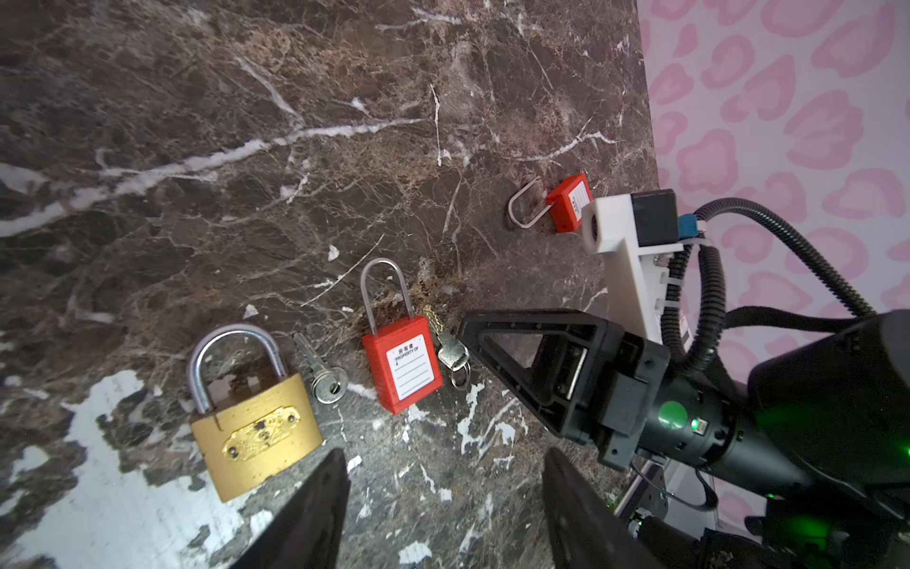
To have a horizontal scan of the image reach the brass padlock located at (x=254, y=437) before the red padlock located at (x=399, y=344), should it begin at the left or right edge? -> left
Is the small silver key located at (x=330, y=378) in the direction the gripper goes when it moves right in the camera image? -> no
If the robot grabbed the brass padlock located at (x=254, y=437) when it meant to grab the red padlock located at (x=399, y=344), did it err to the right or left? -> left
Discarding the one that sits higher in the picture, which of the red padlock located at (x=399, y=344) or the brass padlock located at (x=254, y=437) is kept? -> the brass padlock
